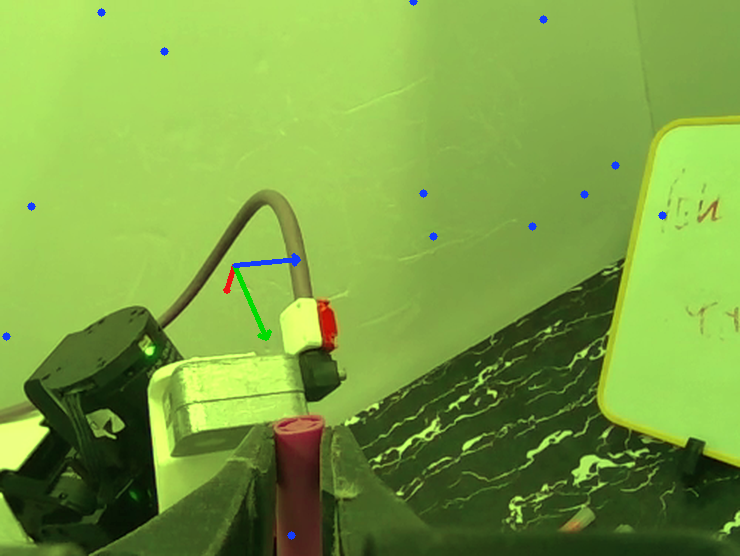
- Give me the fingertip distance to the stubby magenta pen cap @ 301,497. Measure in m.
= 0.016
